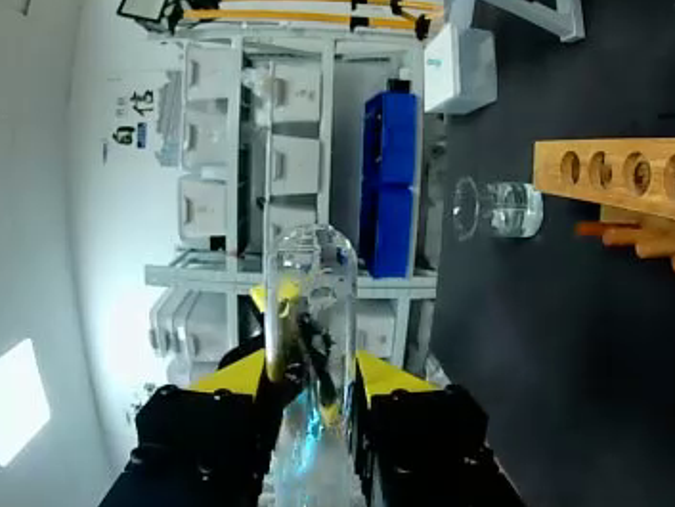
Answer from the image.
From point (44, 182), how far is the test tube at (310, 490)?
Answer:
Around 103.1 inches, point to point.
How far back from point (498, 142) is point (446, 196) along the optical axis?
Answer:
Point (446, 196) sits 8.7 inches further back.
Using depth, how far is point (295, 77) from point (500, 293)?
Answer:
Best guess: 57.8 inches.
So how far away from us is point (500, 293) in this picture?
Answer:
I'd say 19.1 inches.
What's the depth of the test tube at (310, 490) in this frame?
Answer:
Close to 4.8 inches.
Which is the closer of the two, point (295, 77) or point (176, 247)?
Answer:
Point (295, 77).
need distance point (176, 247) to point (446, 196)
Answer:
About 80.3 inches apart.
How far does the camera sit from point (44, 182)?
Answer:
77.9 inches or so.
